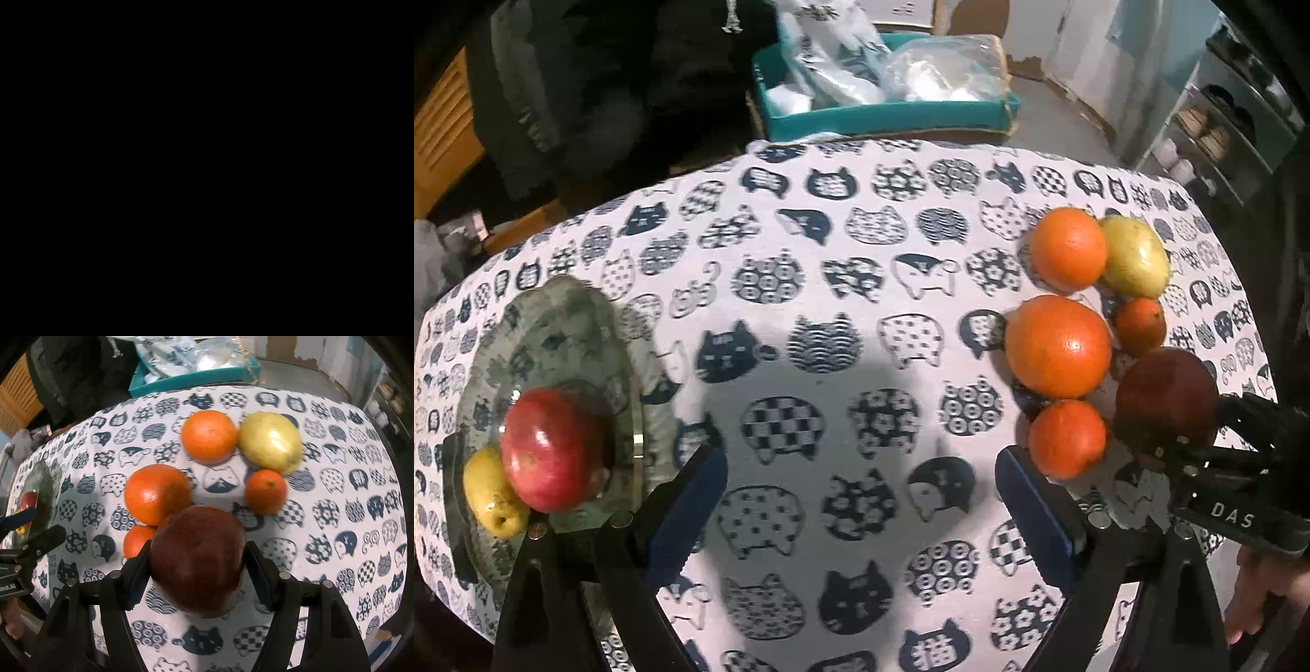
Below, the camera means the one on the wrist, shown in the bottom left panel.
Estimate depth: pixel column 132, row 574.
7.2 centimetres or so.
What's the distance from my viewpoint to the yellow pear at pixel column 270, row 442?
Around 12.8 centimetres.
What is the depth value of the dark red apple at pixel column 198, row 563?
The camera is 7.1 centimetres from the dark red apple at pixel column 198, row 563.
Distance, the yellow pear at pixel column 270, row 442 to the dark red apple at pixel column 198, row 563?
Best guess: 12.1 centimetres.
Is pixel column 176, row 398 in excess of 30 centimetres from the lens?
No.
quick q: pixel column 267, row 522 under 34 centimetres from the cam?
Yes.
